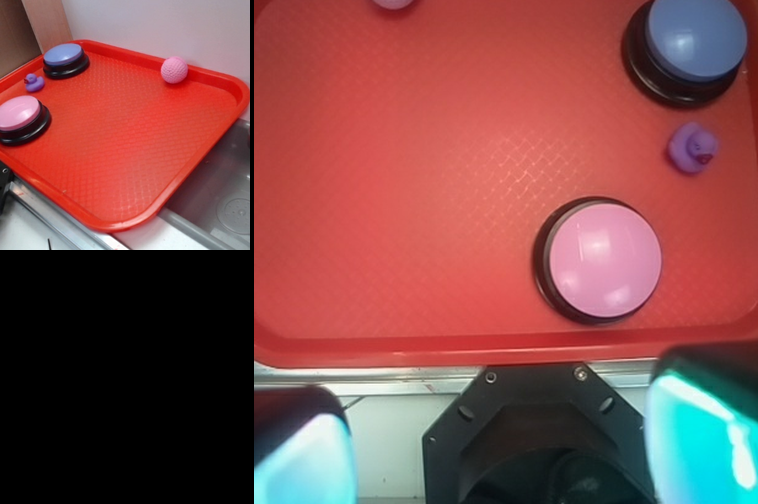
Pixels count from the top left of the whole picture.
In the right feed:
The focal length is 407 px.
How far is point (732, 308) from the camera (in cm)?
28.7
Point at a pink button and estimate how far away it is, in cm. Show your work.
Location: (602, 259)
Endpoints: (595, 204), (614, 316)
Size in the image = sqrt((614 - 595)^2 + (316 - 204)^2) = 114 px
True size: about 7.1 cm
Depth = focal length * true size / size in the image = 407 * 7.1 / 114 = 25.3 cm
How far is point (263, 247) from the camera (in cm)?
28.3
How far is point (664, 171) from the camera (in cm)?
29.1
